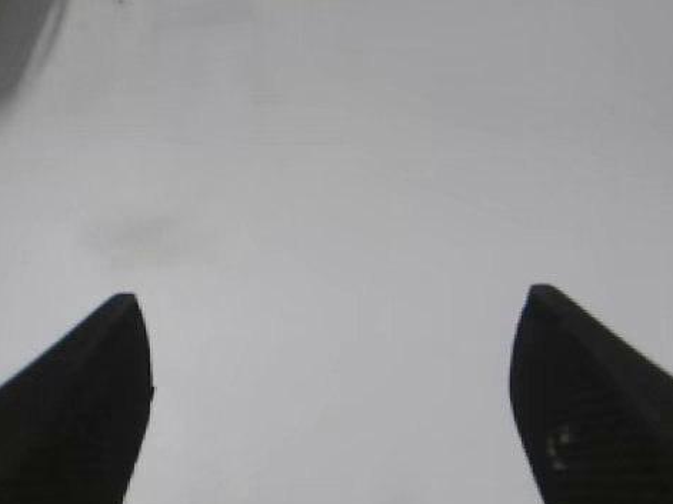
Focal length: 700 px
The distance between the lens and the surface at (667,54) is 41.8 cm.
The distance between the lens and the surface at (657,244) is 35.9 cm.
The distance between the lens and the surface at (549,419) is 10.8 cm.
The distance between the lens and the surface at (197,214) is 37.2 cm.
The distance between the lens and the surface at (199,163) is 38.7 cm.
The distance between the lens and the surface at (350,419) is 32.2 cm.
